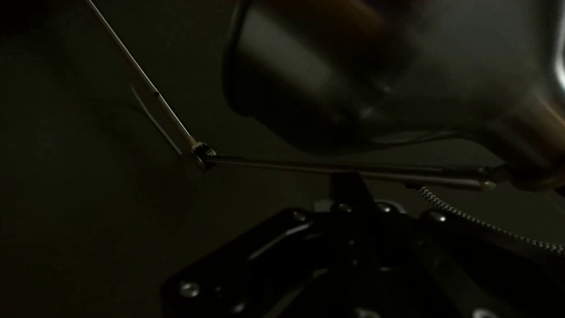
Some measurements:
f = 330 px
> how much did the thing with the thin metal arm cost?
there's no way to tell its price from the photo.
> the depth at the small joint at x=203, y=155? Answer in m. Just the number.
0.646
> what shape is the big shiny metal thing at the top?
it's rounded, with a wide rim that narrows toward the other end.
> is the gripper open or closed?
it looks closed
